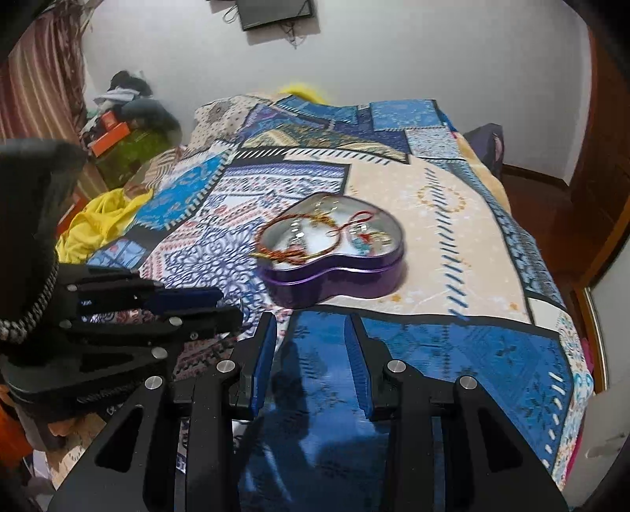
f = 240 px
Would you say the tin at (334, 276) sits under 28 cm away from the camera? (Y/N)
Y
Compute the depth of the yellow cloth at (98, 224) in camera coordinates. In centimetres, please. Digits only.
47.4
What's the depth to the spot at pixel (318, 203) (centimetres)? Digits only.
20.4
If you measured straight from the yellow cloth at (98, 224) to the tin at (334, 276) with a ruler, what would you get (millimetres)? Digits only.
673
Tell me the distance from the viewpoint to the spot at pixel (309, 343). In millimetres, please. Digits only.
137
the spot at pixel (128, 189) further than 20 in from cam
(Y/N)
Y
